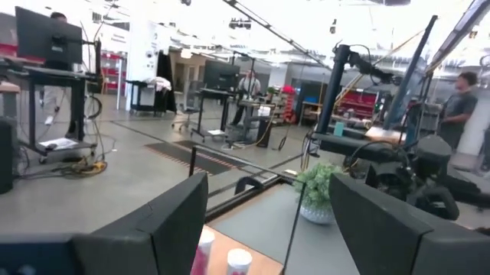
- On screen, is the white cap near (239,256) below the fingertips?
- Yes
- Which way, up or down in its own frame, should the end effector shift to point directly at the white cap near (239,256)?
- Down
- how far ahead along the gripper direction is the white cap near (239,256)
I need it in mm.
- Approximately 137 millimeters
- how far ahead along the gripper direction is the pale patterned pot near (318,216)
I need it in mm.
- Approximately 331 millimeters
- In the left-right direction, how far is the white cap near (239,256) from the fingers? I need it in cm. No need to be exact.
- Left 2 centimeters
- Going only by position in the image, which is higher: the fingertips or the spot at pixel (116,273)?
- The fingertips
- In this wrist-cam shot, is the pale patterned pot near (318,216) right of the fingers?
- Yes
